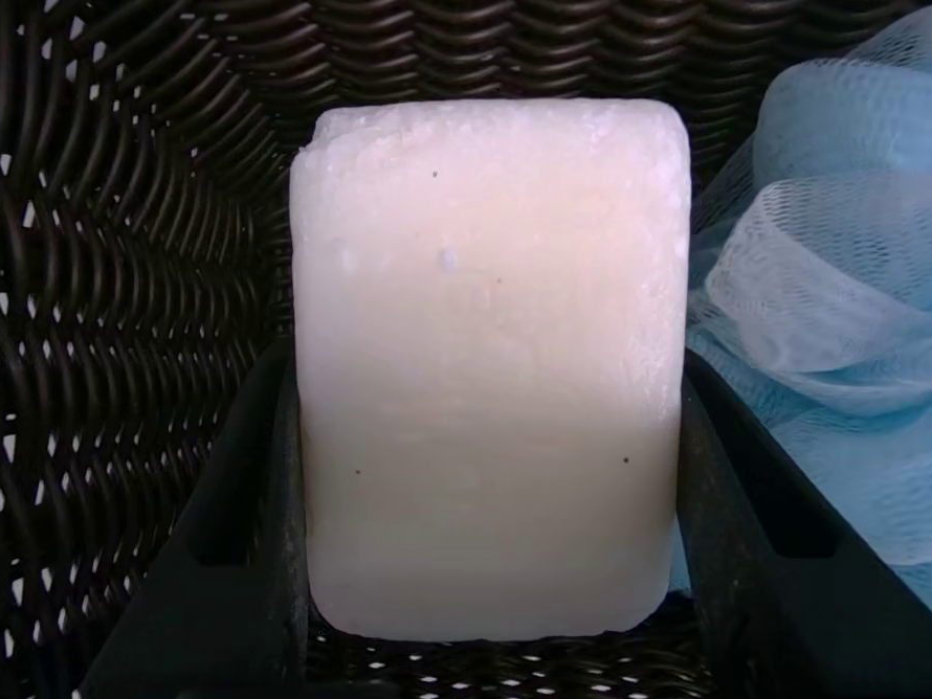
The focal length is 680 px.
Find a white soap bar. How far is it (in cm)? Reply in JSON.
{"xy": [490, 367], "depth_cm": 10.5}
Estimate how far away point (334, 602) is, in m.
0.117
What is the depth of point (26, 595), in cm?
11.2
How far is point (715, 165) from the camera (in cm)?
18.3
